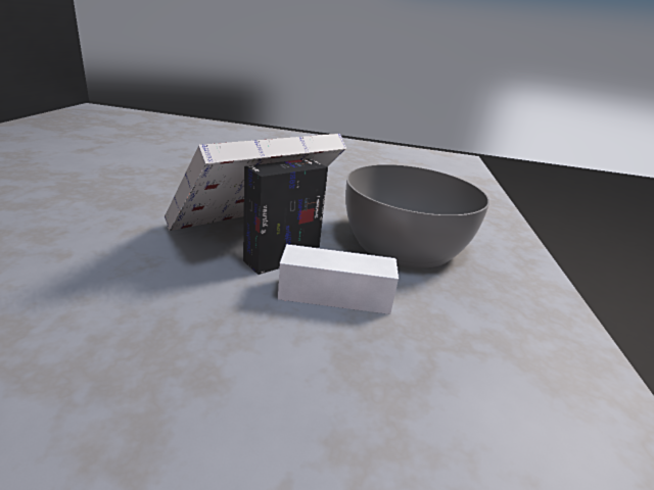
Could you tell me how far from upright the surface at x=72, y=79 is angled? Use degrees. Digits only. 0
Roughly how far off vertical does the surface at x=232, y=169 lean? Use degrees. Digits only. 44
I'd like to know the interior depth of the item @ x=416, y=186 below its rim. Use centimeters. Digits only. 7.5
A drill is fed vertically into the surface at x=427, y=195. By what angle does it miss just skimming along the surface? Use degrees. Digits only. 13
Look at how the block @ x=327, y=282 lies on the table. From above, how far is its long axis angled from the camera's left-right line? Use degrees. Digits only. 5
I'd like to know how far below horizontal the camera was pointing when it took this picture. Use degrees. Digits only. 28
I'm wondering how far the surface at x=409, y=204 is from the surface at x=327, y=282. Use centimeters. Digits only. 26.7
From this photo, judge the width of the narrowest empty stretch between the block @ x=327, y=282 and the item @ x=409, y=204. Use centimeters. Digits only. 4.4
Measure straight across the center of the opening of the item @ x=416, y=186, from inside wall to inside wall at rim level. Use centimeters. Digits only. 17.6
